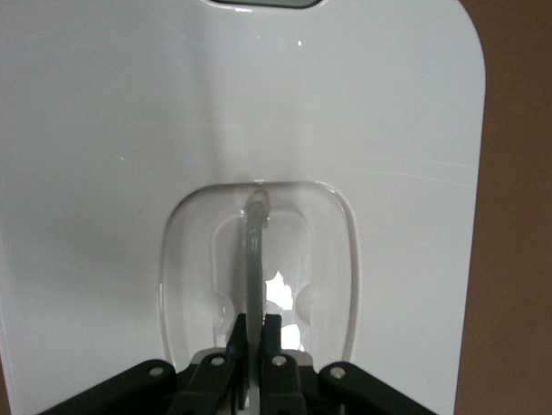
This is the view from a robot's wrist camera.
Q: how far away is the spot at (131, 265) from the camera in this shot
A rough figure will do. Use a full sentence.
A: The estimated depth of the spot at (131, 265) from the camera is 7 inches.
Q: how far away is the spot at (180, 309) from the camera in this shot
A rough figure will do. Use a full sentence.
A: The estimated depth of the spot at (180, 309) from the camera is 7 inches.
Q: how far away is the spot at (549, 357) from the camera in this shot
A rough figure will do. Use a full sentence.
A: The estimated depth of the spot at (549, 357) from the camera is 16 inches.
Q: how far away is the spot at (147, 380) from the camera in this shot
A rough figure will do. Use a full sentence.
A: The estimated depth of the spot at (147, 380) from the camera is 4 inches.
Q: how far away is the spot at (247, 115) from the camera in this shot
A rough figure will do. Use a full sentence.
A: The estimated depth of the spot at (247, 115) from the camera is 7 inches.
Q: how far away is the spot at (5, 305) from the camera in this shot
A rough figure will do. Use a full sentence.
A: The estimated depth of the spot at (5, 305) from the camera is 8 inches.
